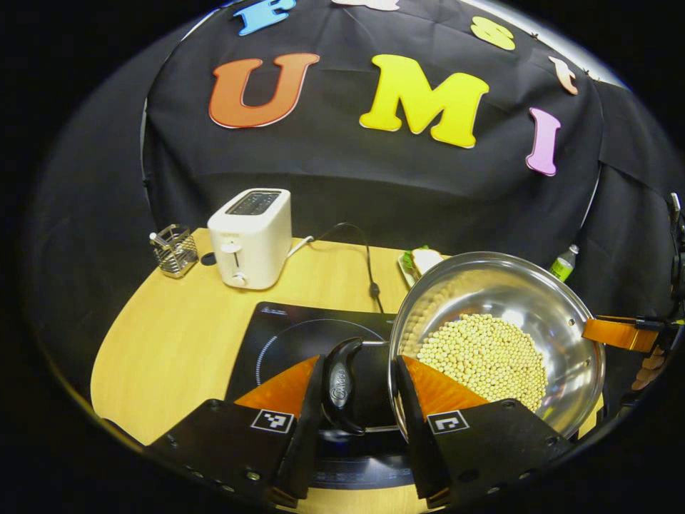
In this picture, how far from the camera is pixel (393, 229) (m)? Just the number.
0.672
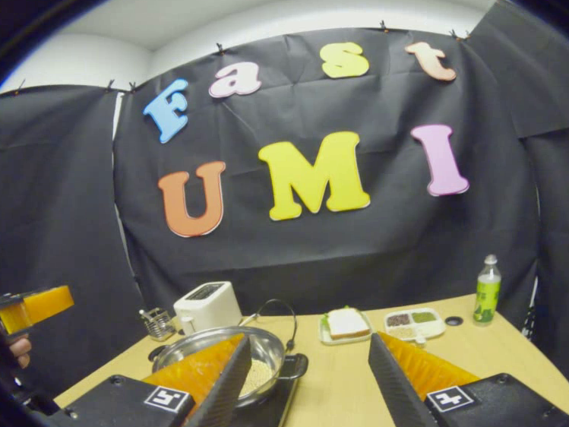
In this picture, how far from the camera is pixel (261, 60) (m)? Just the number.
0.900
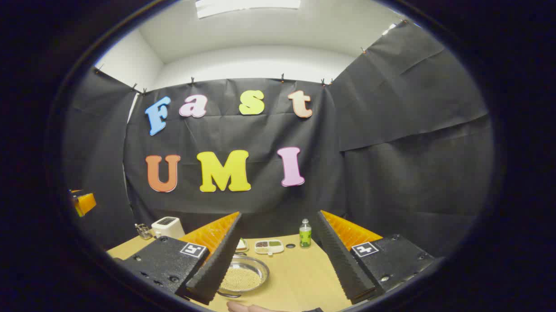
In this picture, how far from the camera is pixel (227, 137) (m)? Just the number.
1.004
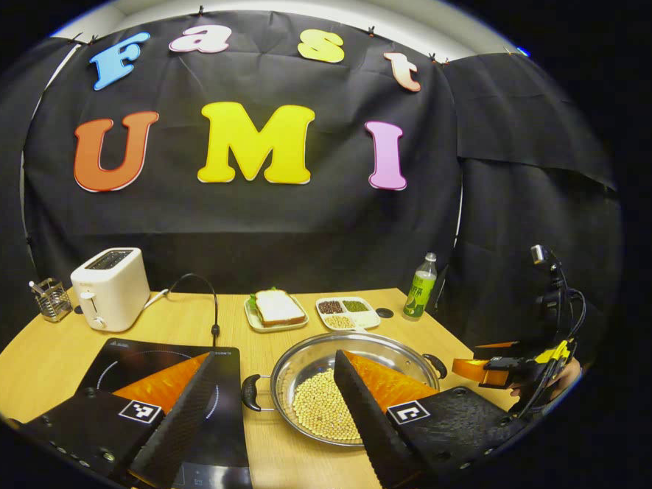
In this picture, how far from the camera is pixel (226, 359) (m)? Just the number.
0.298
